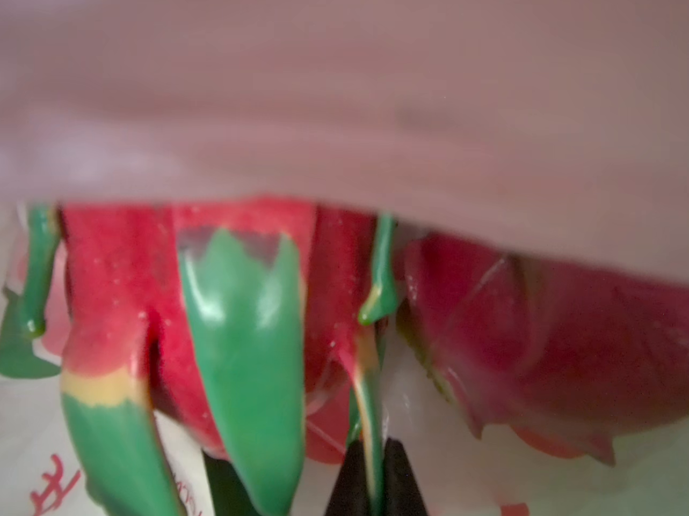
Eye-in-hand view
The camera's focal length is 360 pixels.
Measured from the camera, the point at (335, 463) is 13 centimetres away.
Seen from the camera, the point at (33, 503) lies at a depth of 15 centimetres.
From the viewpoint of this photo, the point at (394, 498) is 7 centimetres away.
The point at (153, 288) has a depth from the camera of 8 centimetres.
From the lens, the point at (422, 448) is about 14 centimetres away.
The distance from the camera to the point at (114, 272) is 8 centimetres.
